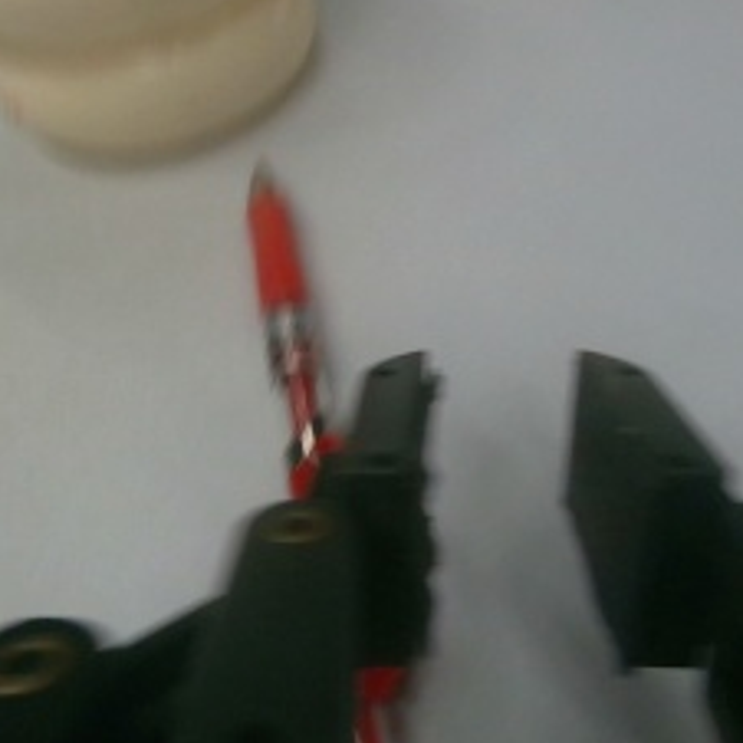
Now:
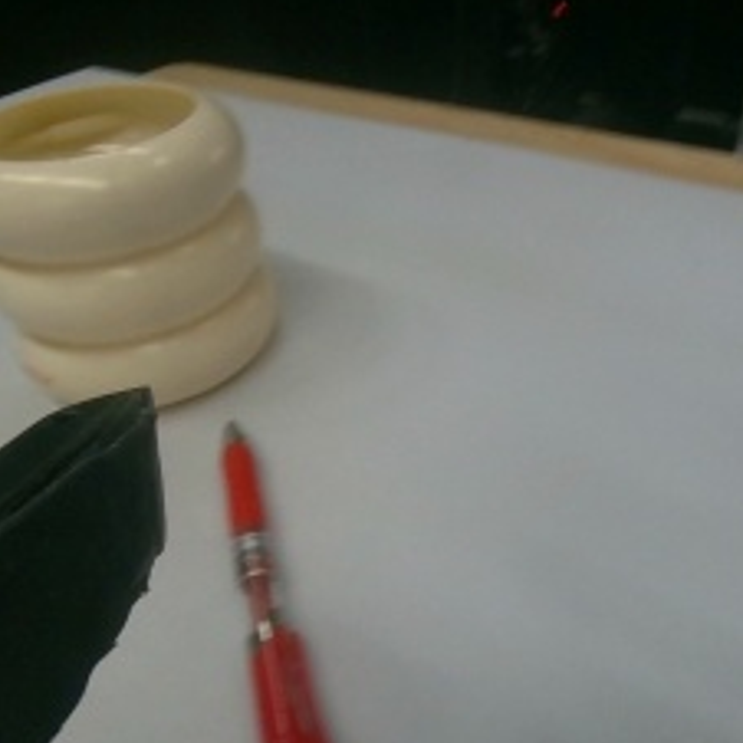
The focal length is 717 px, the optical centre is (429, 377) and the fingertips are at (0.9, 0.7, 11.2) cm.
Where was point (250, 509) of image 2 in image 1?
[285, 278]
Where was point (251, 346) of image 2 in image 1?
[283, 67]
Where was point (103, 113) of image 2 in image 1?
out of view
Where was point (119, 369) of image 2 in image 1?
[112, 98]
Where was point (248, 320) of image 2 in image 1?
[276, 32]
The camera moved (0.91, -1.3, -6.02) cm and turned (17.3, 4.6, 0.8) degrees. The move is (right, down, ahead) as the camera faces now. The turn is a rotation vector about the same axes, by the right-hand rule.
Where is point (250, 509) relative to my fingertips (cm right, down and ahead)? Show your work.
Match in image 1: (285, 278)
Lens distortion: small
Without the rotation = (285, 278) rotated by (-17.3, -4.6, -0.8) degrees = (223, 499)
Shift in x = 223 - 250 = -27 px
Pixels from centre = 223 - 429 = -206 px
Depth = (focal length · move right - pixels from centre · move ahead) / shift = (717 · 0.91 - (-206) · (-6.02)) / (-27) = (652.47 - 1240.12) / (-27) = -587.65 / (-27) = 21.8 cm
Right of the camera = (x - centre x) · depth / focal length = (250 - 429) · 21.8 / 717 = -5.4 cm
Down from the camera = (y - centre y) · depth / focal length = (509 - 377) · 21.8 / 717 = 4.0 cm
Offset = (right, down, depth) - fingertips = (-5.4, 4.0, 21.8) - (0.9, 0.7, 11.2) = (-6.3, 3.3, 10.6) cm
Between the fingers? no
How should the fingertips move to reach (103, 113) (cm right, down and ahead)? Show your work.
Match in image 1: out of view, so can't triangulate
Estimated depth ≈ 28.4 cm
Right of the camera ≈ -13.0 cm
Down from the camera ≈ -10.6 cm
Offset = (right, down, depth) - fingertips = (-13.0, -10.6, 28.4) - (0.9, 0.7, 11.2) = (-13.9, -11.3, 17.2) cm
Between the fingers? no
